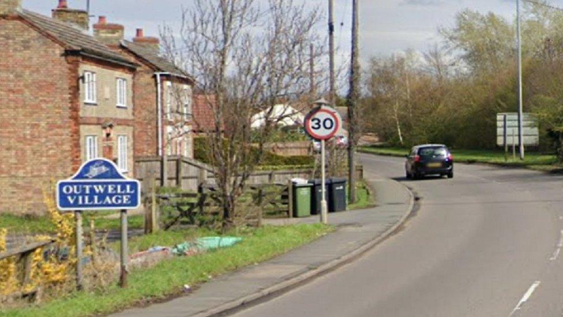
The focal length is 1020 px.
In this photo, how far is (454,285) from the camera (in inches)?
615

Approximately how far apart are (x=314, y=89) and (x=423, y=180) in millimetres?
23583

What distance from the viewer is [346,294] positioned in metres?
15.1

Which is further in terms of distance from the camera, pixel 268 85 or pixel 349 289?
pixel 268 85

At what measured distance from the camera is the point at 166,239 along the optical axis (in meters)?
23.5

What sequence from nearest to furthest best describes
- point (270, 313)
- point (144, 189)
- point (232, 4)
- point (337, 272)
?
point (270, 313)
point (337, 272)
point (232, 4)
point (144, 189)

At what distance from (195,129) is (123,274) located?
10.6 metres

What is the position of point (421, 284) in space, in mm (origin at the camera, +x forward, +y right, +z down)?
(15875, 2169, 1950)

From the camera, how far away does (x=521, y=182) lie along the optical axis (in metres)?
42.6

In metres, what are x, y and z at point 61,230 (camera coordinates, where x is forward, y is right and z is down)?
(15.86, -3.41, 1.12)

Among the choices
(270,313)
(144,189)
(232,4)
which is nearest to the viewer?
(270,313)

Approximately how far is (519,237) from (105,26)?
27.7 meters

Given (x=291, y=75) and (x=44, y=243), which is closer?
(x=44, y=243)

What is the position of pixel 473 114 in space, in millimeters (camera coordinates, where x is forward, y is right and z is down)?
(77812, 14579, -3332)

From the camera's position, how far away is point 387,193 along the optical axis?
38938mm

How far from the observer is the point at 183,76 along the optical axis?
23.7 meters

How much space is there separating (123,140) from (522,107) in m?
32.6

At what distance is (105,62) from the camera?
3728cm

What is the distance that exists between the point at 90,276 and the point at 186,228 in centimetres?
1082

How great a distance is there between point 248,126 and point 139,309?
1010 centimetres

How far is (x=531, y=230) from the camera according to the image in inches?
941

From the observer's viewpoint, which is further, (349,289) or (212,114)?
(212,114)

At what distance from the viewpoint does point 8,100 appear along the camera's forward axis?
34.4 m
